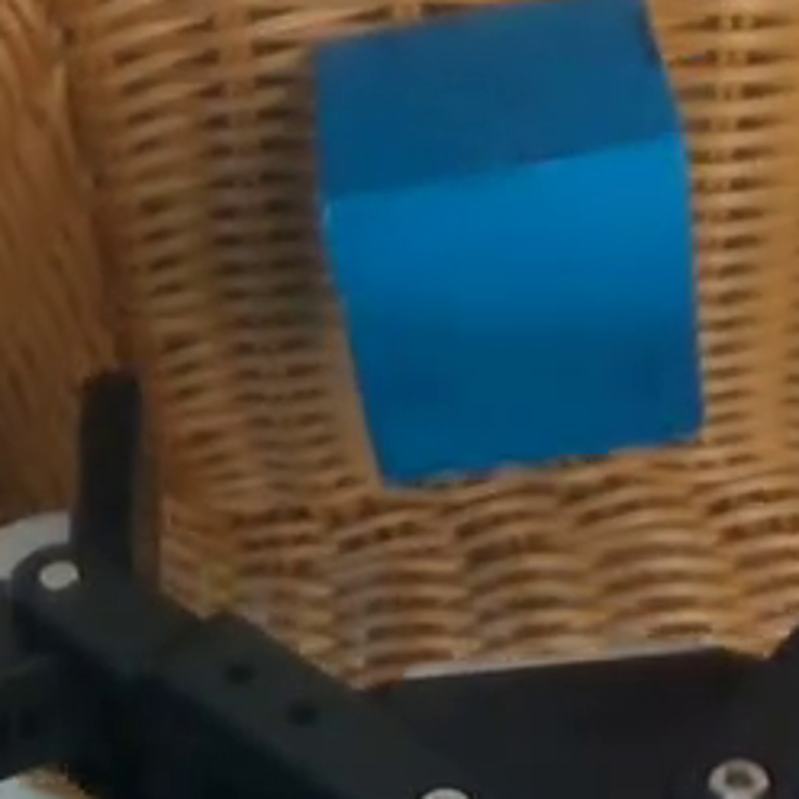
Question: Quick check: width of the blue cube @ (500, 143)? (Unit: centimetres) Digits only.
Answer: 4.8

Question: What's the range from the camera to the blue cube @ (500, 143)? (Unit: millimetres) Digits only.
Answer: 264

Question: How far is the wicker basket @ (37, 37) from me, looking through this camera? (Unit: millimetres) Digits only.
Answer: 296

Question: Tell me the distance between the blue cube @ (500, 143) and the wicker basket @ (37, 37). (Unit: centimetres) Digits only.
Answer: 7.7

